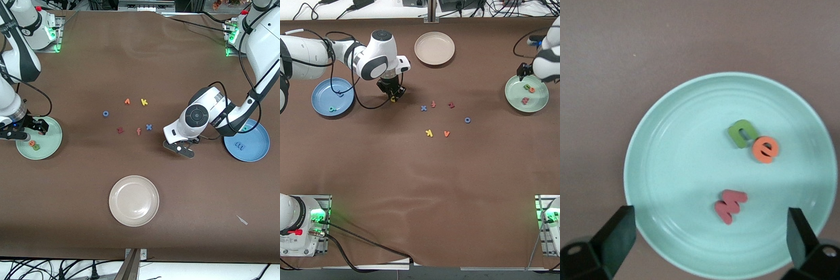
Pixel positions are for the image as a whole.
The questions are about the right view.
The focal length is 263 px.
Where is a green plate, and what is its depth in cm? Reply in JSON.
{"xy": [668, 158], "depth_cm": 25.9}
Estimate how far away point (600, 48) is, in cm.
25.5
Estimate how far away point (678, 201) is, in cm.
26.4
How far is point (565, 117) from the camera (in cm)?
26.0
